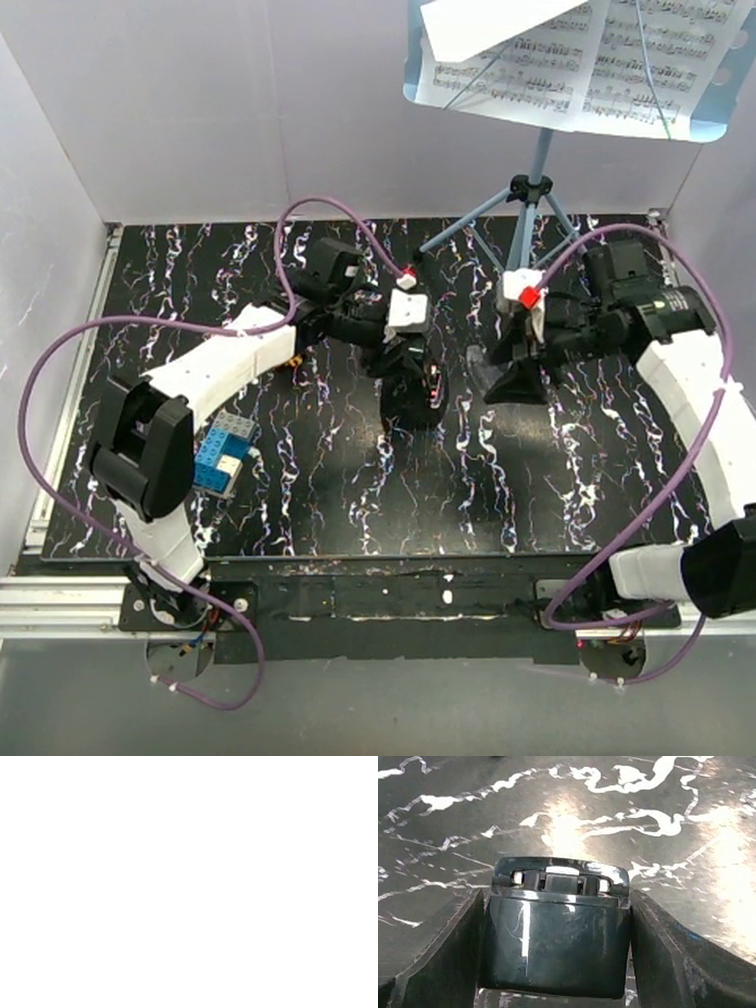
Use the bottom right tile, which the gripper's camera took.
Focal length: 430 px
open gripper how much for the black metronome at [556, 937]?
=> 4.1 cm
